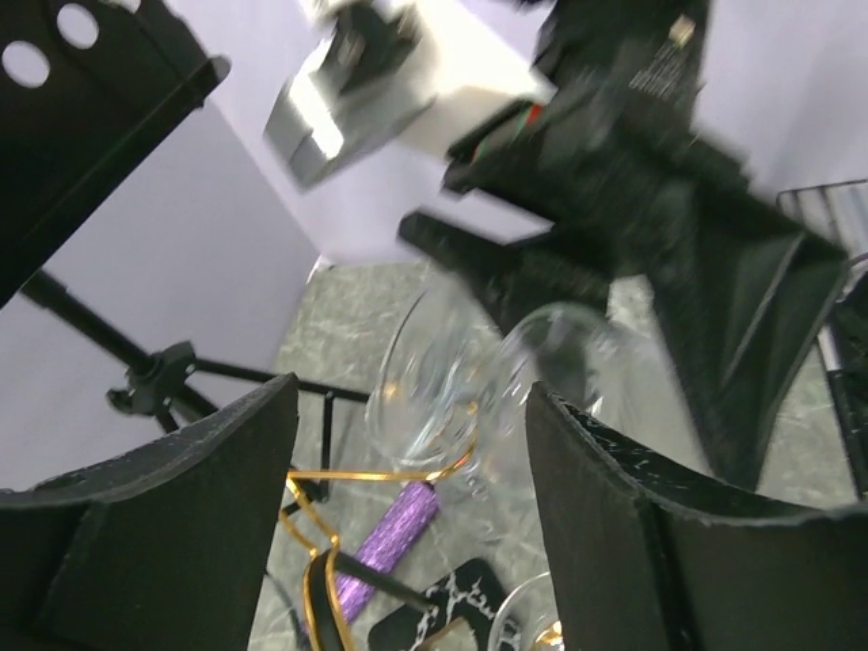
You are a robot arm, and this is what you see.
Should the hand be moved left or right to match up with the purple glittery stick?
Left.
Report the distance the black tripod lies ahead of the fingertips along the gripper's heading. A rough figure will do.
14 centimetres.
Work out how far left or right the black tripod is from the claw. A rough figure will do.
21 centimetres to the left.
